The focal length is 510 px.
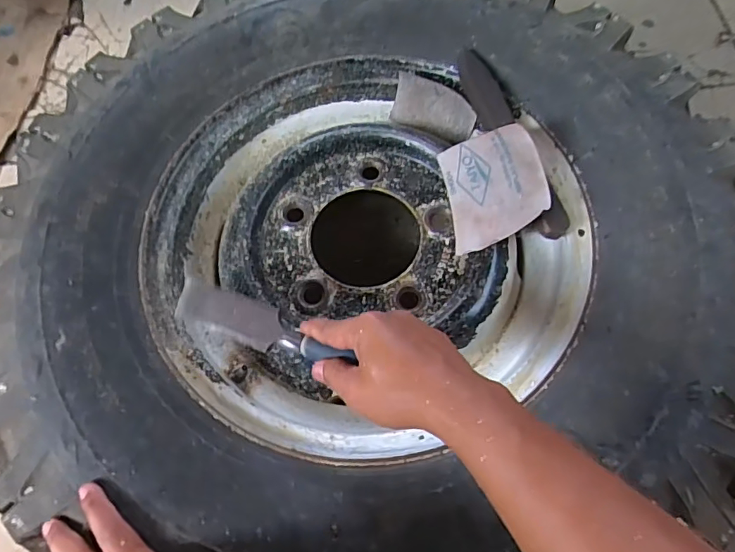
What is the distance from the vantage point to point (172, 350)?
1.555 feet

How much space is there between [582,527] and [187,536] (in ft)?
0.927

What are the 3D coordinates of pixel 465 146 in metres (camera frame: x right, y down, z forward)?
(0.102, -0.135, 0.532)

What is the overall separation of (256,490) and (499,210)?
0.340 m

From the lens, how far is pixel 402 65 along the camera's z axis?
0.600 meters

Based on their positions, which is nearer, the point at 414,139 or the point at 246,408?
the point at 246,408

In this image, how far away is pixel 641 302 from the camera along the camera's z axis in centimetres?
44.5

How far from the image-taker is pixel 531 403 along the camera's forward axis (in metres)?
0.436

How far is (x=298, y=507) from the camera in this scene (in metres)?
0.393

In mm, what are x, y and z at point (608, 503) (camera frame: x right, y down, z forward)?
(120, 113, 255)

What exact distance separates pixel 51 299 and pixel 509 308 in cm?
43.5

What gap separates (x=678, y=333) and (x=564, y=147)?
8.71 inches

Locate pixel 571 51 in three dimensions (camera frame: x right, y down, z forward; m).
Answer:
(0.220, -0.243, 0.550)

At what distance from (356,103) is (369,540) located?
1.566 feet

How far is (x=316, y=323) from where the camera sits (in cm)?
39.7

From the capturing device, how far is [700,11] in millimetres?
862

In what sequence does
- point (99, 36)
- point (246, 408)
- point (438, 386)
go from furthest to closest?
point (99, 36) > point (246, 408) > point (438, 386)

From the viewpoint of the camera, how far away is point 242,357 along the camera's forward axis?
1.688 ft

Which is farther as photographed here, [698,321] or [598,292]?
[598,292]

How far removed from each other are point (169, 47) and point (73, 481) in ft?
1.508

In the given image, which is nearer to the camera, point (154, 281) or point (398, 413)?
point (398, 413)

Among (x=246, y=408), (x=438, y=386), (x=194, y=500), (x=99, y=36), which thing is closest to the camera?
(x=438, y=386)

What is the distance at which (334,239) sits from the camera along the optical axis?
703 mm
